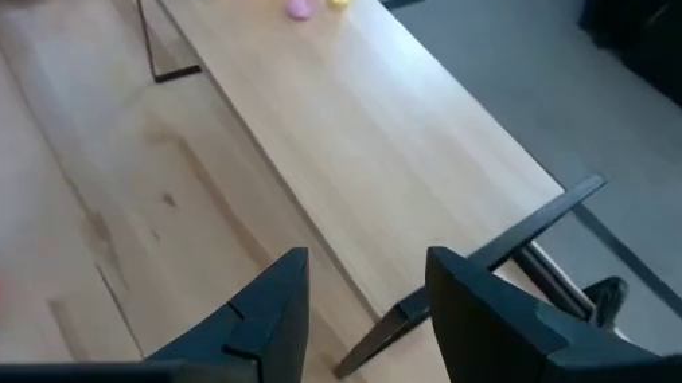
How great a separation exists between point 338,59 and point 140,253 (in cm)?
24.9

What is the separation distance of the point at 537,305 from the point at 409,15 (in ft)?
7.446

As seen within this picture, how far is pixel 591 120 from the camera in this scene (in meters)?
1.997

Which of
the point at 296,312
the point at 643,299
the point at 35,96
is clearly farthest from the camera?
the point at 643,299

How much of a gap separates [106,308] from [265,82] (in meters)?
0.232

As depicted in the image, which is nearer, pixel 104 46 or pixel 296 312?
pixel 296 312

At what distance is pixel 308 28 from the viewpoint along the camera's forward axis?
0.393 m

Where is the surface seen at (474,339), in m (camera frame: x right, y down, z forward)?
(0.024, 0.027, 0.079)

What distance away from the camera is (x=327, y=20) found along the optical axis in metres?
0.405

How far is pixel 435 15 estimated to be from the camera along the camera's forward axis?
2.190 metres

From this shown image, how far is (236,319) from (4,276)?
1.307 ft

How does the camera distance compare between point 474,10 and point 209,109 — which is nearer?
point 209,109

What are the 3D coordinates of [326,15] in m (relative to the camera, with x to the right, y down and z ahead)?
(-0.014, -0.164, 0.408)

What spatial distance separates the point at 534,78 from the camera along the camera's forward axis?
6.824ft

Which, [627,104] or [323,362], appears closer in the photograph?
[323,362]

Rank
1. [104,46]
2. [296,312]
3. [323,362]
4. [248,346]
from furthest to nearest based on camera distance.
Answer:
[104,46] > [323,362] > [296,312] > [248,346]

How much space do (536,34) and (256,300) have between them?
8.486 ft

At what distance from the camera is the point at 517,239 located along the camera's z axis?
27.3 centimetres

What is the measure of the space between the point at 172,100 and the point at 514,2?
243.5 cm

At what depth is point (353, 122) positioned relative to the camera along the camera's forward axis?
341 mm

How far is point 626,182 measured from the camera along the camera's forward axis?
1.822 meters

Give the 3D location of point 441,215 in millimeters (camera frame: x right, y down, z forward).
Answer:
(71, 17, 310)

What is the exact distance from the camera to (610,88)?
2.164 m
